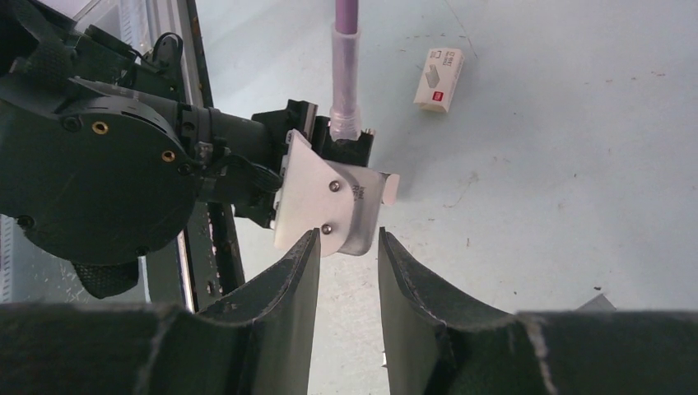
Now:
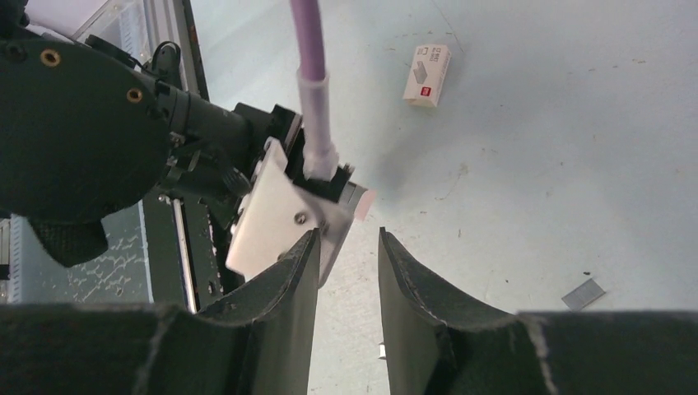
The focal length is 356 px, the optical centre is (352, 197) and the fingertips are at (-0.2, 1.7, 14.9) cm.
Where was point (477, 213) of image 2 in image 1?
[487, 222]
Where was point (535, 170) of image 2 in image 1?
[547, 181]
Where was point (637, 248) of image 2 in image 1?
[650, 265]
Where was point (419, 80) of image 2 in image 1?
[431, 84]
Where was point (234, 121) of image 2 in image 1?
[254, 126]
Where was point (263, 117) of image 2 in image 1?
[279, 115]
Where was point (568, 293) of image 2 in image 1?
[578, 307]
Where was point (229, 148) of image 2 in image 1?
[253, 153]
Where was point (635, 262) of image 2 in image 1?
[647, 278]
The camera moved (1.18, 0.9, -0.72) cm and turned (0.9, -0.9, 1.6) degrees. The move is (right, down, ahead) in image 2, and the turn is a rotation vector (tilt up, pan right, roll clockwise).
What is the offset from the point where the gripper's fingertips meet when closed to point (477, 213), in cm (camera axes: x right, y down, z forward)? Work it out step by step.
In image 1: (487, 222)
Lens distortion: small
Corrected for the turn = (487, 222) rotated by (-0.9, 0.9, -1.6) degrees = (494, 224)
Shift in x = 494 - 477 = 17 px
Pixels from centre = 494 - 352 = 142 px
Depth = (focal length · move right - pixels from centre · move ahead) / shift = (356 · 1.18 - 142 · (-0.72)) / 17 = (420.08 - (-102.24)) / 17 = 522.32 / 17 = 30.7 cm
Right of the camera = (x - centre x) · depth / focal length = (477 - 352) · 30.7 / 356 = 10.8 cm
Down from the camera = (y - centre y) · depth / focal length = (213 - 197) · 30.7 / 356 = 1.4 cm
Offset = (right, down, depth) - fingertips = (10.8, 1.4, 30.7) - (-0.2, 1.7, 14.9) = (11.0, -0.3, 15.8) cm
If I closed now, would that point be between the fingertips? no
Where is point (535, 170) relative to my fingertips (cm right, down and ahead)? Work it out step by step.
In image 1: (547, 181)
Lens distortion: small
Corrected for the turn = (547, 181) rotated by (-0.9, 0.9, -1.6) degrees = (554, 181)
Shift in x = 554 - 535 = 19 px
Pixels from centre = 554 - 352 = 202 px
Depth = (focal length · move right - pixels from centre · move ahead) / shift = (356 · 1.18 - 202 · (-0.72)) / 19 = (420.08 - (-145.44)) / 19 = 565.52 / 19 = 29.8 cm
Right of the camera = (x - centre x) · depth / focal length = (535 - 352) · 29.8 / 356 = 15.3 cm
Down from the camera = (y - centre y) · depth / focal length = (170 - 197) · 29.8 / 356 = -2.3 cm
Offset = (right, down, depth) - fingertips = (15.3, -2.3, 29.8) - (-0.2, 1.7, 14.9) = (15.5, -4.0, 14.9) cm
If I closed now, would that point be between the fingertips? no
